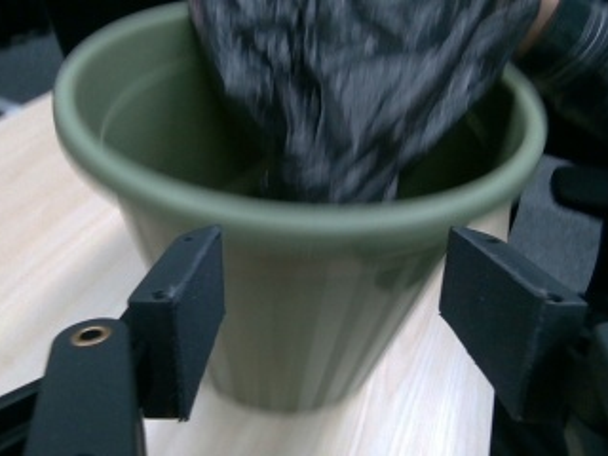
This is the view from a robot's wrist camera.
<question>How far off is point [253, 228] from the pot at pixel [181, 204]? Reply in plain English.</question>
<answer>I get 25mm.</answer>
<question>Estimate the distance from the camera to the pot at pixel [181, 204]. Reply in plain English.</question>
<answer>It's 130mm away.</answer>
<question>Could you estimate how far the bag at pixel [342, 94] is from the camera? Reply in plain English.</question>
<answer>199mm or so.</answer>
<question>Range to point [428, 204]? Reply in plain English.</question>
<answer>Looks like 134mm.</answer>
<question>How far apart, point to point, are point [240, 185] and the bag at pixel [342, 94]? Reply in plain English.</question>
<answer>Looks like 142mm.</answer>
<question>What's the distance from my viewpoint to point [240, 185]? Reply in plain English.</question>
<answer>Roughly 320mm from the viewpoint.</answer>
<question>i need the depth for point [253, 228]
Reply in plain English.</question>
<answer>127mm, roughly.</answer>
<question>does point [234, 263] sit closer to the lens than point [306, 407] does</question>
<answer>yes</answer>
